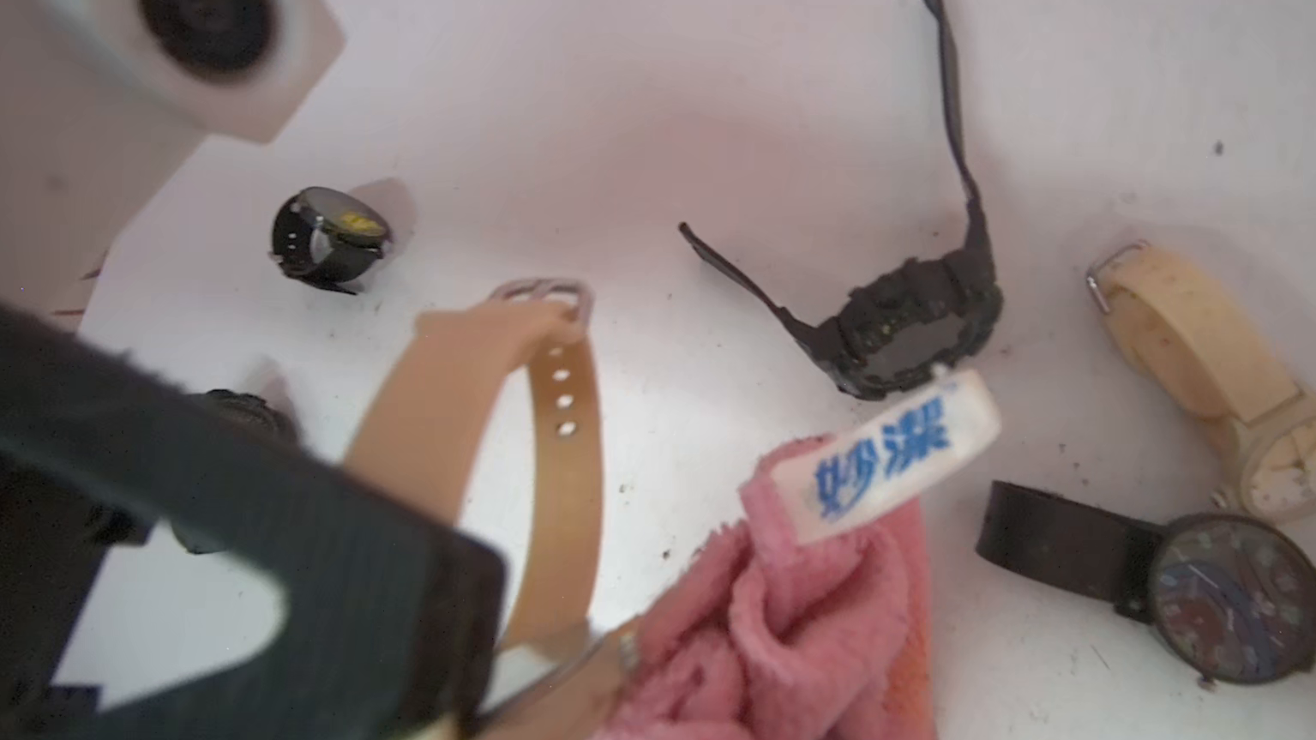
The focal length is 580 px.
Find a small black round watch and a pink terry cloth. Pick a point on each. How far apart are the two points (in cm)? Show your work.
Small black round watch: pixel (328, 241), depth ≈ 29.1 cm
Pink terry cloth: pixel (785, 641), depth ≈ 7.8 cm
Difference in the image plane ≈ 23.1 cm
Depth difference = 29.1 - 7.8 = 21.3 cm
Distance = sqrt(difference in the image plane^2 + depth difference^2) = sqrt(23.1^2 + 21.3^2) = 31.4 cm
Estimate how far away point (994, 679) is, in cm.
17.5
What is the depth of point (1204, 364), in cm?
14.8
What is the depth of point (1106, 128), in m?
0.19
